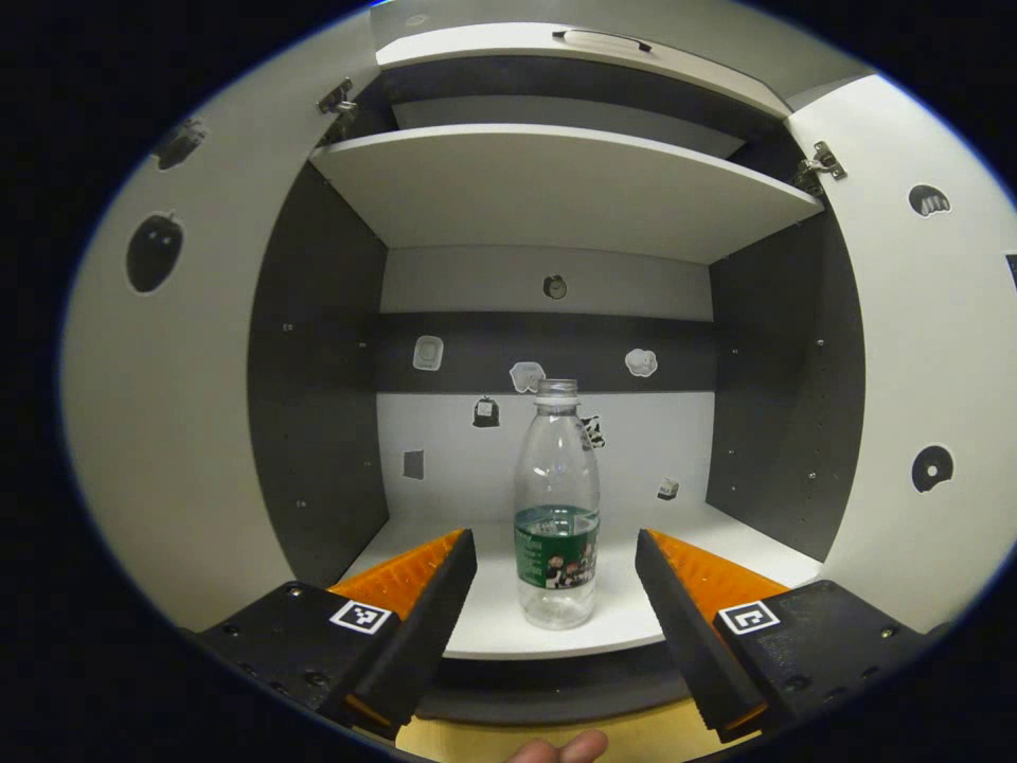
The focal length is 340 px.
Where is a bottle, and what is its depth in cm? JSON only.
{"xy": [556, 520], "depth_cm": 20.4}
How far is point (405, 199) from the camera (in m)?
0.27
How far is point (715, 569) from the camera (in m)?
0.10
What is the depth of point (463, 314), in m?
0.42
